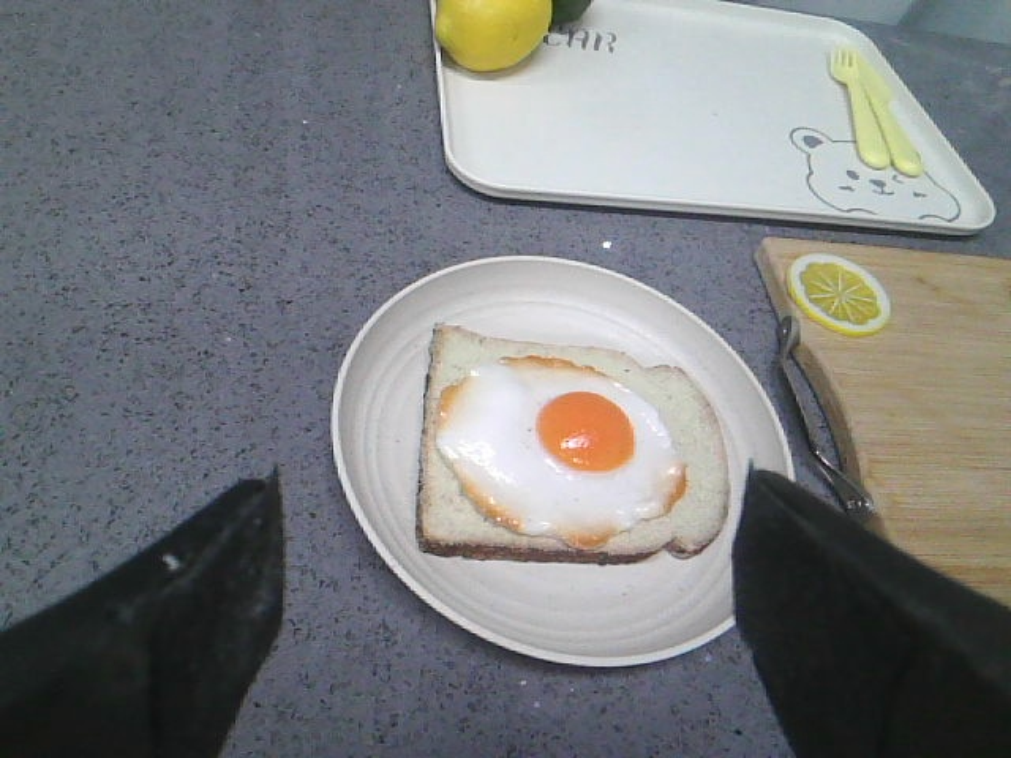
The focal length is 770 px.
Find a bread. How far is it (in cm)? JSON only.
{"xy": [451, 528], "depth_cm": 29.5}
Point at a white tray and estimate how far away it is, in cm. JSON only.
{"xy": [700, 106], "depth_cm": 55.4}
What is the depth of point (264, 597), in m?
0.096
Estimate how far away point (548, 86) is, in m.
0.531
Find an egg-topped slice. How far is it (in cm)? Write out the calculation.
Location: (559, 454)
Edges: (513, 358), (603, 543)
Size in the image = √((603 - 513)² + (543 - 358)²) = 206 px
True size ≈ 8.8 cm
Distance = focal length × true size / size in the image = 770 × 8.8 / 206 = 32.9 cm
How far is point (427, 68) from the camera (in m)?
0.516
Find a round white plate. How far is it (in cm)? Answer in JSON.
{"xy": [654, 608], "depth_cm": 30.3}
